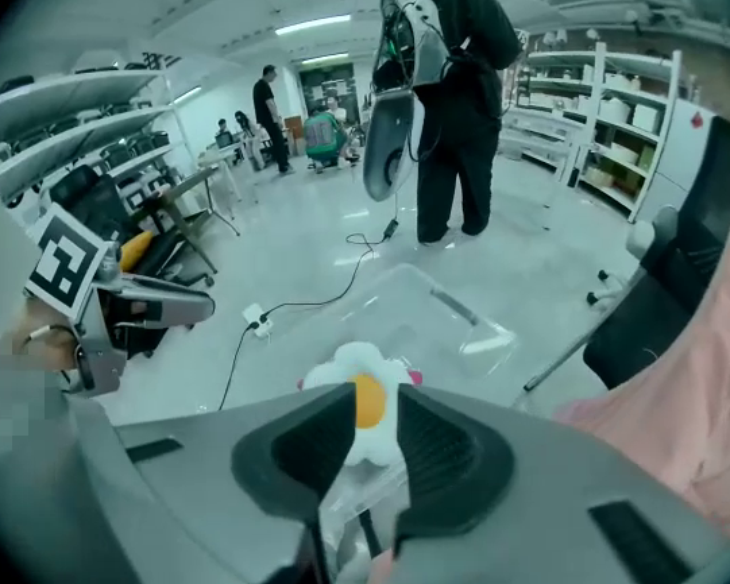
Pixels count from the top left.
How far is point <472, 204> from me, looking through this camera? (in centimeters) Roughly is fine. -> It's about 97 cm away.
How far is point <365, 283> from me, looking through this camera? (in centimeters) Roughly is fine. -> It's about 101 cm away.
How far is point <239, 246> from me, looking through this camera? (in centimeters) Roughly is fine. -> It's about 151 cm away.
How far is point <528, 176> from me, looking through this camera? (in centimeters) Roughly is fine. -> It's about 190 cm away.
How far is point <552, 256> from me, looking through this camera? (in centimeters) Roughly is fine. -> It's about 96 cm away.
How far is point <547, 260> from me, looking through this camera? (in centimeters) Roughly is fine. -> It's about 94 cm away.
